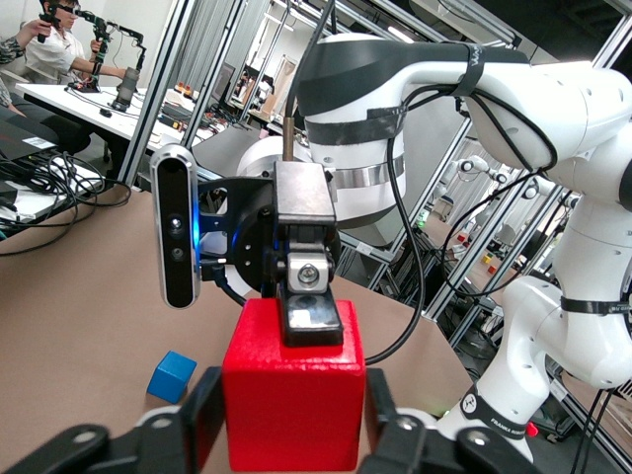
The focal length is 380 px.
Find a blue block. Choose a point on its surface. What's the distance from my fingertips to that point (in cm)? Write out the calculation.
Where the fingertips would meet: at (295, 385), depth ≈ 16.4 cm
Blue block: at (173, 373), depth ≈ 57.8 cm
Forward = object depth - fingertip depth = 57.8 - 16.4 = 41.4 cm
Right of the fingertips ≈ -21.1 cm
Down from the fingertips ≈ 13.9 cm
Total distance = sqrt(forward^2 + right^2 + down^2) = sqrt(41.4^2 + (-21.1)^2 + 13.9^2) = 48.5 cm
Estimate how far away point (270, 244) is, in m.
0.236
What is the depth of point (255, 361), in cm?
13.2
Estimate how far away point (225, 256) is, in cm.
24.8
